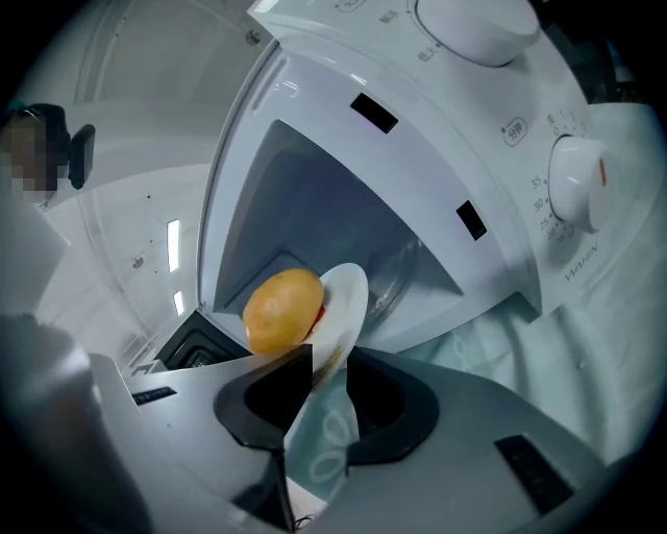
Who's farther from the camera here, pixel column 378, row 228 or pixel column 374, row 163?
=> Pixel column 378, row 228, I'd say.
For this image, determine the depth of pixel column 364, row 171.
=> That's 8 centimetres.
Pixel column 367, row 245: less than 84 centimetres from camera? True or false?
=> true
Which is farther away in this picture, pixel column 311, row 256 or pixel column 229, row 238?
=> Pixel column 311, row 256 is further.
Pixel column 351, row 246 closer than 60 centimetres to the lens? True or false?
=> true
Can you measure pixel column 378, row 228 to pixel column 311, row 256?
=> Best guess: 19 centimetres.
